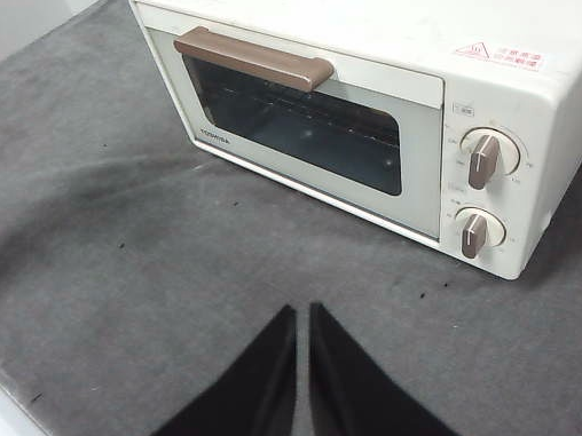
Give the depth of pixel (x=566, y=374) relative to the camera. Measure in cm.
37.2
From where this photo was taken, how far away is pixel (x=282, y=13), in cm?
37.3
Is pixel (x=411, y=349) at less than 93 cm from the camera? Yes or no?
yes
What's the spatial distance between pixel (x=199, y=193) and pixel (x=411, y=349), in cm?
27.9
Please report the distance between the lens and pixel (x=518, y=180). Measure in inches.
12.6
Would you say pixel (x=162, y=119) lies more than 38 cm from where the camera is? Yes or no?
yes
